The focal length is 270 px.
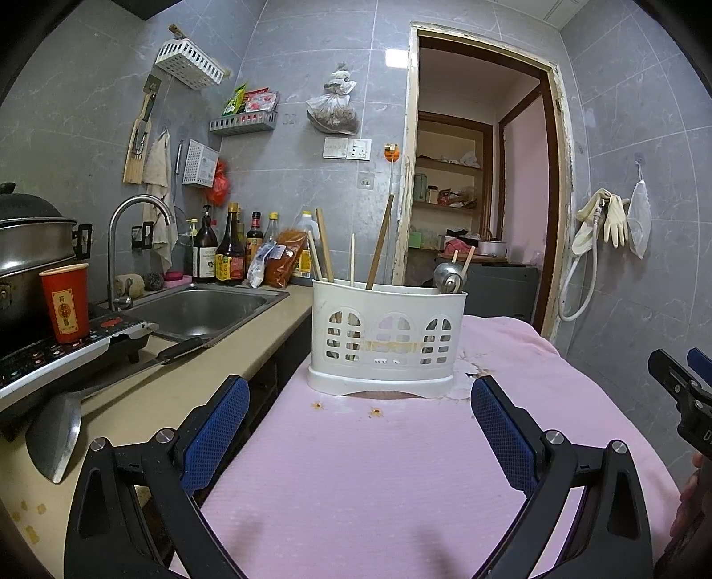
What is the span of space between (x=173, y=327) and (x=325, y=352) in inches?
23.06

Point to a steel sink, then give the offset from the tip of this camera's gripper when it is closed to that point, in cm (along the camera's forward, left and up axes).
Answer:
(200, 310), offset (61.1, 48.0, 0.5)

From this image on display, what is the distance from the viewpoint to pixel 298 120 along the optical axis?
86.3cm

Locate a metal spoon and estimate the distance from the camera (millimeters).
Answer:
[447, 276], 334 millimeters

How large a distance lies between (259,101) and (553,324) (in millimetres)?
1490

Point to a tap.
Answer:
(112, 249)

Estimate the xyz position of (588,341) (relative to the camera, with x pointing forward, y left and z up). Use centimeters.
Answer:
(81.4, -94.7, -16.9)

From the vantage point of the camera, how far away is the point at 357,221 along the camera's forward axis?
939 millimetres

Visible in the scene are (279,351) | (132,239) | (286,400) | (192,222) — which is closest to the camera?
(286,400)

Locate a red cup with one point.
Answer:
(66, 303)

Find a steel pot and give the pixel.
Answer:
[31, 241]

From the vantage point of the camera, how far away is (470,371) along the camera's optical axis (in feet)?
1.260

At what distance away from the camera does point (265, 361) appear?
0.387 meters

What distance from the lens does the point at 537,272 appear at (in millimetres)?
1298

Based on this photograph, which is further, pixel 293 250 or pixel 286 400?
pixel 293 250

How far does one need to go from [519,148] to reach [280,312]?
6.391ft

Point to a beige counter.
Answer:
(147, 401)

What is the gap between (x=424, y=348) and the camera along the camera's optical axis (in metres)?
0.300

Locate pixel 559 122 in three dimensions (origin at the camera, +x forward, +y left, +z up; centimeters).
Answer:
(78.3, -92.2, 81.4)

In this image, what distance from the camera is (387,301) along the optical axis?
0.286m

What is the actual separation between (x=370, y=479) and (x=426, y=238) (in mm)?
2134

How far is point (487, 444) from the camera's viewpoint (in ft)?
0.728

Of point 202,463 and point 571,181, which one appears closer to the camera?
point 202,463
